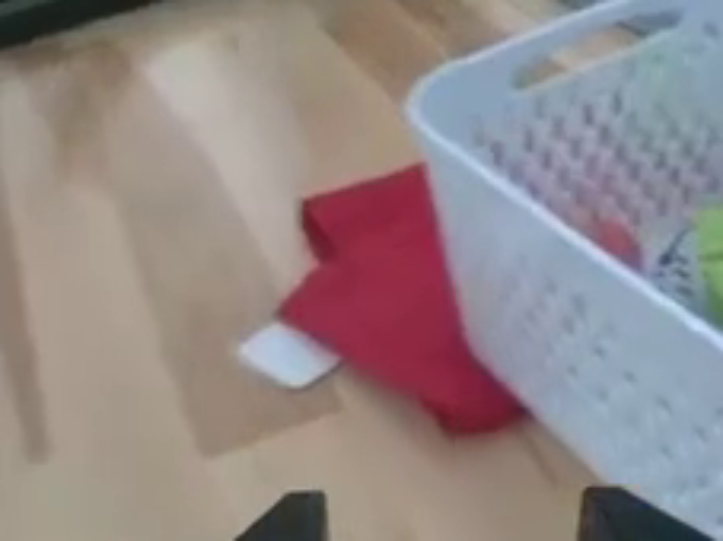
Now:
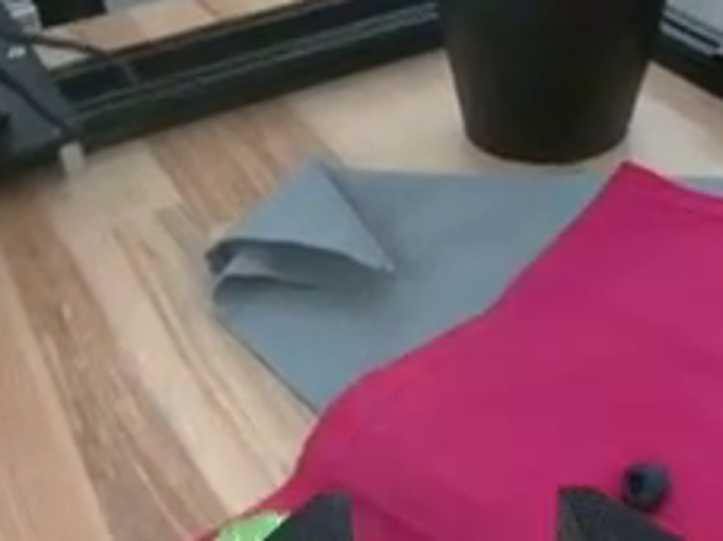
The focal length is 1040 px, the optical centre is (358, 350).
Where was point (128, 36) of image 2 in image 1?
out of view
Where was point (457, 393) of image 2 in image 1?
out of view
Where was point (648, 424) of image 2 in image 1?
out of view
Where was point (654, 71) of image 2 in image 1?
out of view
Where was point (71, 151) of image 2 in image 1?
out of view
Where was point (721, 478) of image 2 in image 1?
out of view
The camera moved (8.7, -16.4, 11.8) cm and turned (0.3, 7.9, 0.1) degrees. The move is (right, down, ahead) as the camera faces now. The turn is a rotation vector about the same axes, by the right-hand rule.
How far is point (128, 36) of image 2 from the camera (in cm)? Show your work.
Same point in image 1: out of view, so can't triangulate
Estimated depth ≈ 62.8 cm
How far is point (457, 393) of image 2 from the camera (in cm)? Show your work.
Same point in image 1: out of view, so can't triangulate
Estimated depth ≈ 36.0 cm
